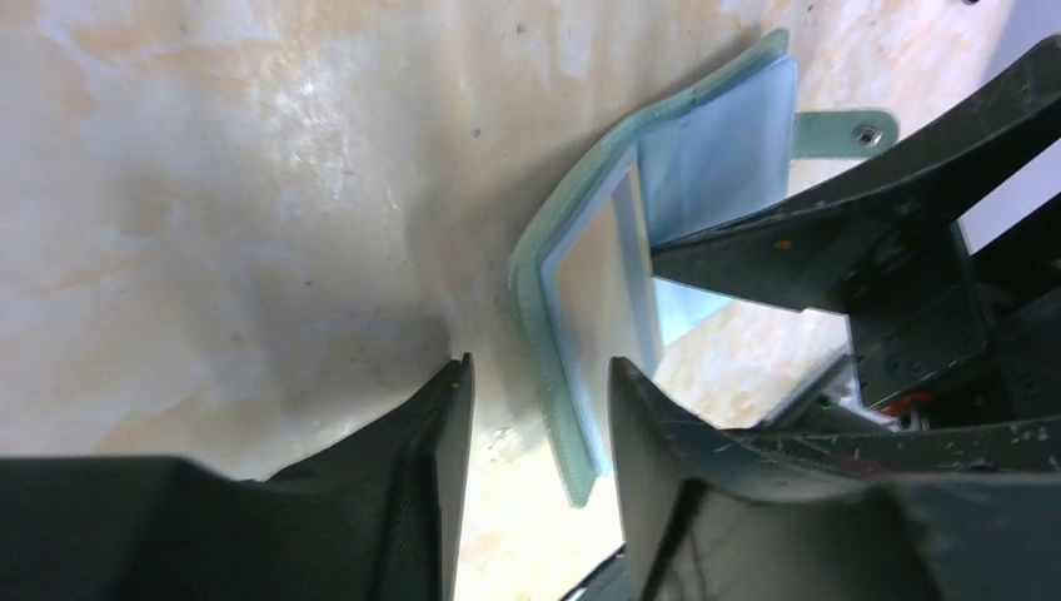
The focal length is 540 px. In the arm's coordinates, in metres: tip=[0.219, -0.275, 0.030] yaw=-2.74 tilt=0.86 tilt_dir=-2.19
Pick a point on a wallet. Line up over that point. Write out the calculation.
Wallet: pixel (589, 288)
Where the gripper would land: (539, 370)
Error right in the picture ≈ 0.019 m
Error up in the picture ≈ 0.019 m
Picture right, in the arm's axes = (cos(yaw), sin(yaw)) = (cos(-2.74), sin(-2.74)) = (-0.920, -0.391)
Picture up, in the arm's axes = (-sin(yaw), cos(yaw)) = (0.391, -0.920)
Move = error right × picture right + error up × picture up = 0.019 × (-0.920, -0.391) + 0.019 × (0.391, -0.920) = (-0.010, -0.025) m
Target = tip + move = (0.219, -0.275) + (-0.010, -0.025) = (0.209, -0.300) m
Distance to move = √((-0.010)² + (-0.025)²) = 0.027 m
Lined up before moving (within 0.02 m)? 0.027 ≥ 0.02, so no
